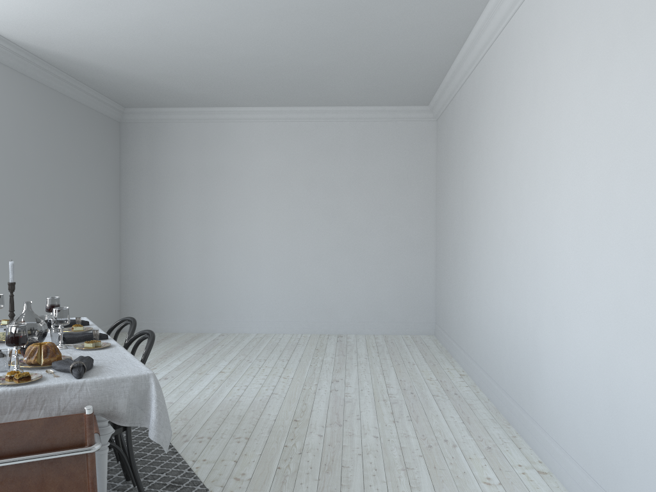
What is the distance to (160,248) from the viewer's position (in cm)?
855

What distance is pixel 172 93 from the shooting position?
7.55 m

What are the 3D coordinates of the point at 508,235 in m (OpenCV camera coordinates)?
(1.44, -0.08, 4.53)

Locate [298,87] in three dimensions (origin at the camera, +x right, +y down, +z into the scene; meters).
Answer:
(-0.38, -2.02, 7.24)

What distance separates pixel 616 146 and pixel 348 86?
16.0 ft

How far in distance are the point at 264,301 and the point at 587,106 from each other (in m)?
6.15

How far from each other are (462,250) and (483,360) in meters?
1.46

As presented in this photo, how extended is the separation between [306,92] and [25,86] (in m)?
3.29

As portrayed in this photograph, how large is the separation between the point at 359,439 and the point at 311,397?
1.13 meters

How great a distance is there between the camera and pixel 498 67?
4880 mm

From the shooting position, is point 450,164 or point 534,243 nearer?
point 534,243

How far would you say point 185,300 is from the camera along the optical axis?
8549 millimetres

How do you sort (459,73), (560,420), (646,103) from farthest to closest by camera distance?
(459,73)
(560,420)
(646,103)

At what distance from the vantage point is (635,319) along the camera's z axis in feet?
8.24

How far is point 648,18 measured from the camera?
7.90 ft

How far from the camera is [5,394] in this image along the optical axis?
215 cm

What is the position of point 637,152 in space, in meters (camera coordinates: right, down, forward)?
(1.36, -0.41, 2.50)

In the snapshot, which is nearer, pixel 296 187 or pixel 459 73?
pixel 459 73

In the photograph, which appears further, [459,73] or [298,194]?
[298,194]

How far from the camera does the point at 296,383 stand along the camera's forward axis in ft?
18.3

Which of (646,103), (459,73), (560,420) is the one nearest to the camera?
(646,103)

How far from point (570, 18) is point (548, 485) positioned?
2691 mm

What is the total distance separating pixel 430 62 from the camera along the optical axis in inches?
244
